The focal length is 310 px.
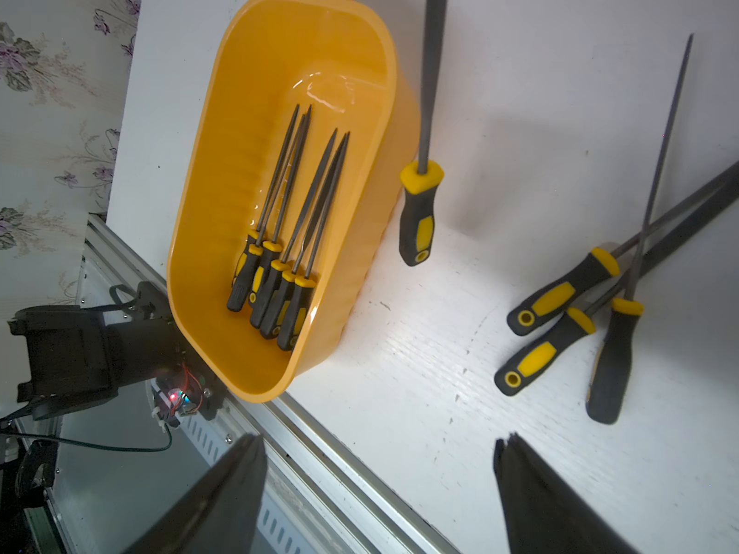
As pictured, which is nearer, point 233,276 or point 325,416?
point 325,416

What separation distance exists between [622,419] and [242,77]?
1.100 ft

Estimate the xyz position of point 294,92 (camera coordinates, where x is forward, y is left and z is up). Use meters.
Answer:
(0.276, 0.066, 0.153)

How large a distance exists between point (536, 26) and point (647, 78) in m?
0.066

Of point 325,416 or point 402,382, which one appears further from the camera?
point 325,416

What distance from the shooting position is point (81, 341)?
28.4cm

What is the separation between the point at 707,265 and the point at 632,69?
100mm

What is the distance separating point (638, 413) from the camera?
161mm

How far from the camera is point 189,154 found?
36.6 centimetres

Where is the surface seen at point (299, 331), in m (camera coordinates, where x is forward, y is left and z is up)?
(0.263, 0.059, -0.043)

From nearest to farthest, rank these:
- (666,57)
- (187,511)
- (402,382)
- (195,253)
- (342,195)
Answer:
(187,511) → (666,57) → (402,382) → (342,195) → (195,253)

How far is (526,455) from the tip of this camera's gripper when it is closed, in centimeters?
4.2

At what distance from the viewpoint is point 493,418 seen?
0.198 meters

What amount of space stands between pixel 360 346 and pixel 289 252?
0.328 feet

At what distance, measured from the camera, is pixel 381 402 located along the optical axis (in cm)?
24.1

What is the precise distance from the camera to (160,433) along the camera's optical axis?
410 millimetres

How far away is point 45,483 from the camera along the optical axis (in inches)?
24.63

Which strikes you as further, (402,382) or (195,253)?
(195,253)

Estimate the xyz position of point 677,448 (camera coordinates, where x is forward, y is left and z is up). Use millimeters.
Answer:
(153, -153, -80)

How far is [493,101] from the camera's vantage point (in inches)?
7.67

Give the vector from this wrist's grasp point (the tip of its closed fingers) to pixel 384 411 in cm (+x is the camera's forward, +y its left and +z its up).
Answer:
(14.4, -1.0, -4.6)

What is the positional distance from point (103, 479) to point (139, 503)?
4.74 inches

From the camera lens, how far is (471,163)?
202 mm

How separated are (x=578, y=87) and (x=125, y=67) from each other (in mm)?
609

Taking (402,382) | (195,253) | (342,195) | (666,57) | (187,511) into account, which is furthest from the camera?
(195,253)

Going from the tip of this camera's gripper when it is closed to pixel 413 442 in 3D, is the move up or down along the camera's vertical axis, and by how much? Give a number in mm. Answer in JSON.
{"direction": "down", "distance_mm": 63}

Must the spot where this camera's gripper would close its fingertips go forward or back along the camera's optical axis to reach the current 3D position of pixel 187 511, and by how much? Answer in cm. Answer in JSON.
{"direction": "back", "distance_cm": 2.5}
